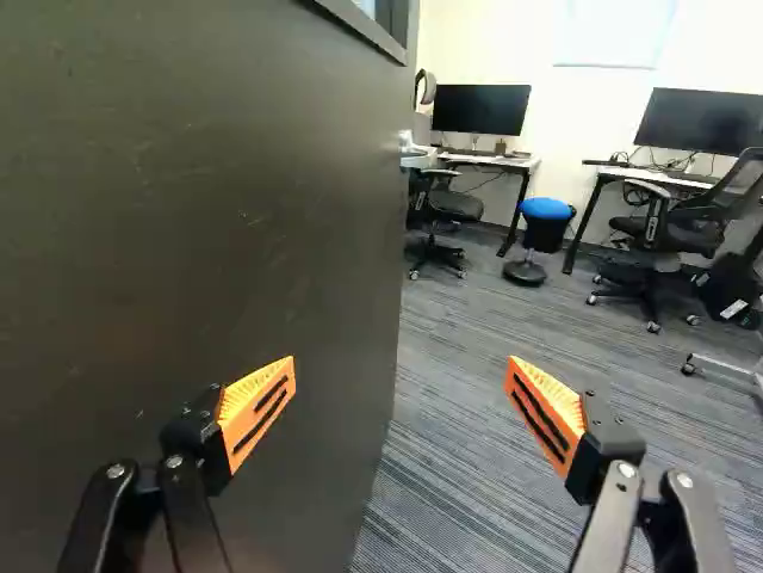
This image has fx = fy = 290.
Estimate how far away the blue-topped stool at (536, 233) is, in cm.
192.2
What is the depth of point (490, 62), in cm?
243.4
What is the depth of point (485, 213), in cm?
305.0
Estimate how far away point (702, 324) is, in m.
1.837
